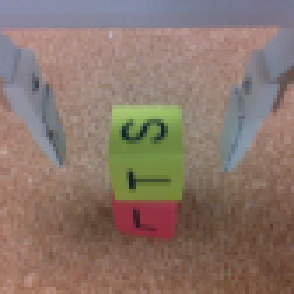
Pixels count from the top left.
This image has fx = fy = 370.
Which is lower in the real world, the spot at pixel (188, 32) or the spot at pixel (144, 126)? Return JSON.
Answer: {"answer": "spot at pixel (188, 32)"}
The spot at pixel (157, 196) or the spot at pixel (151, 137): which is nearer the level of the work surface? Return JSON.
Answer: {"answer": "spot at pixel (157, 196)"}
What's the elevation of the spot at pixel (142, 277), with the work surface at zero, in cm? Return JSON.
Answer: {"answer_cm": 0.0}
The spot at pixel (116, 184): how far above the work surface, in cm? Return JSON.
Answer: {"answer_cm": 5.1}
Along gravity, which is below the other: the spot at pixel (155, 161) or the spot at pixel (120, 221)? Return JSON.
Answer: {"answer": "spot at pixel (120, 221)"}
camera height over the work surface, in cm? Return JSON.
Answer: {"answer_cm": 20.2}
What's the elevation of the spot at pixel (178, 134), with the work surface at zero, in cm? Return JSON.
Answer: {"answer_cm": 7.1}
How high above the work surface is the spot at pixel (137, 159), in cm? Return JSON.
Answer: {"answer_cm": 6.9}
